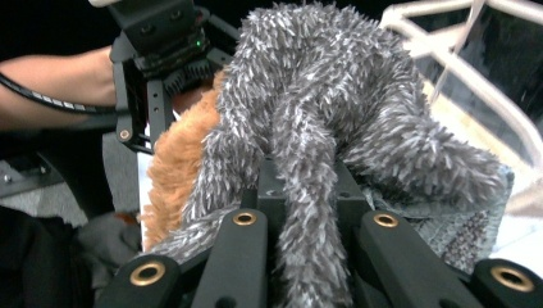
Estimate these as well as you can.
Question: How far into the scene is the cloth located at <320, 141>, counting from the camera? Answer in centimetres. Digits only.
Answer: 8.3

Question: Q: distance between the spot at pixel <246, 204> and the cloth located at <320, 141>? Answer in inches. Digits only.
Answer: 1.1

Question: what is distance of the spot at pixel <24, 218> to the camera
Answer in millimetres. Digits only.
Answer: 355

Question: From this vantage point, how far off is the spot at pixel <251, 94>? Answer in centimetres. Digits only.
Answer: 10.0

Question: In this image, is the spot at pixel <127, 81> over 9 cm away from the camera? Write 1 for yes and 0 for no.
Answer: 1

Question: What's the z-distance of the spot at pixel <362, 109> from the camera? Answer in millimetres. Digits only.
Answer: 95

